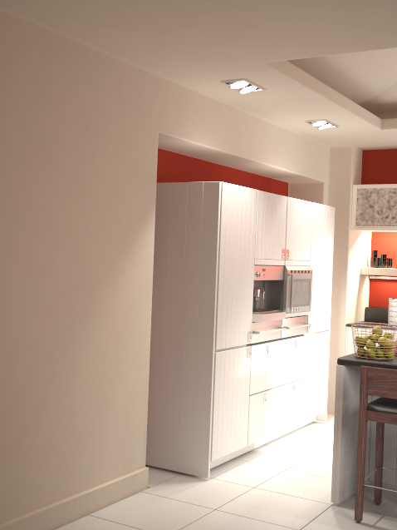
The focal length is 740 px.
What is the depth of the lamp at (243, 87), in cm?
557.9
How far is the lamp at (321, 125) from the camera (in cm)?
699.3
